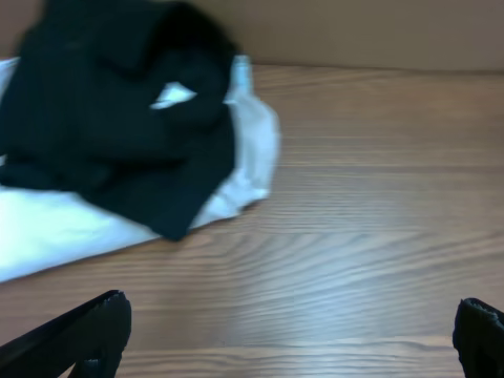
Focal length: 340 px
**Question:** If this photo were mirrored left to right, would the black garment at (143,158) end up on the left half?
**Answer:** no

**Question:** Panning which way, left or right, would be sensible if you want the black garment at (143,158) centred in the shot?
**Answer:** left

